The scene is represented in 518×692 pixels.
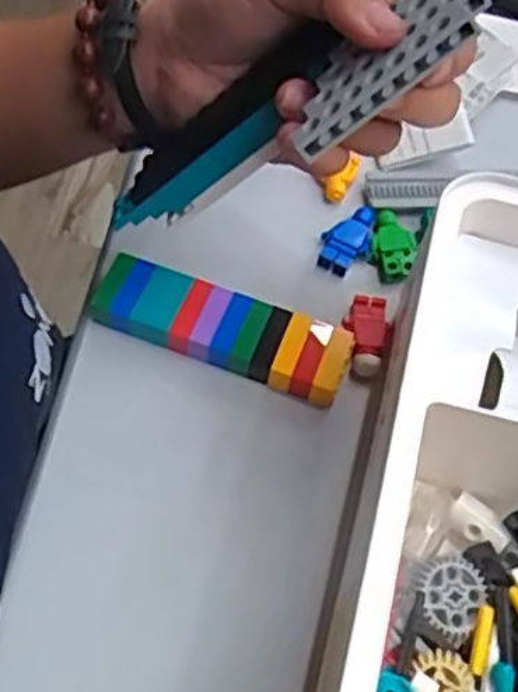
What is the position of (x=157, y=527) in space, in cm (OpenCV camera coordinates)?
(-4.1, 7.3, 34.0)

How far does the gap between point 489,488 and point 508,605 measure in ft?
0.145

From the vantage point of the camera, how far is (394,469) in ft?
0.892

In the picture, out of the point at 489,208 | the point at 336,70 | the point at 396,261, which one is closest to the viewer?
the point at 336,70

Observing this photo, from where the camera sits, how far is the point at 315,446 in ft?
1.203

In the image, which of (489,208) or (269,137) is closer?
(269,137)

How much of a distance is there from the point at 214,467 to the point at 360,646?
124 millimetres

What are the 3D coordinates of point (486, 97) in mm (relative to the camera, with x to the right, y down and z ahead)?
(124, -135, 462)

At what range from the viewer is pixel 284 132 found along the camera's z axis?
0.289 metres

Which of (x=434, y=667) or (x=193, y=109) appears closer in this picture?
(x=434, y=667)

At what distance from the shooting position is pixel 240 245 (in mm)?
432

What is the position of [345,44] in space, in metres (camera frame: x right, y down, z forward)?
(0.028, -0.097, 0.270)

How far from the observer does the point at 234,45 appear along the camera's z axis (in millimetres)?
292

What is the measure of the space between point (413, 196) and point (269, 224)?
7.5cm

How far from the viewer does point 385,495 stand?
0.882ft

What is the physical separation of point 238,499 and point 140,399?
0.062 m

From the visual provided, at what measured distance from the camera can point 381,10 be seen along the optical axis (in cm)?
25.5

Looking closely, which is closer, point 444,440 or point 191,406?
point 444,440

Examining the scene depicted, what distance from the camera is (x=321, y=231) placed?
0.424 metres

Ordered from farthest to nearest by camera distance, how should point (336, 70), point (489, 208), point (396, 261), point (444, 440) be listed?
point (396, 261) → point (489, 208) → point (444, 440) → point (336, 70)

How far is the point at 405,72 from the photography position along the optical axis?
0.254 meters

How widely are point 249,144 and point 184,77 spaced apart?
37 mm

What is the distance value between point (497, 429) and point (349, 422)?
0.093 meters
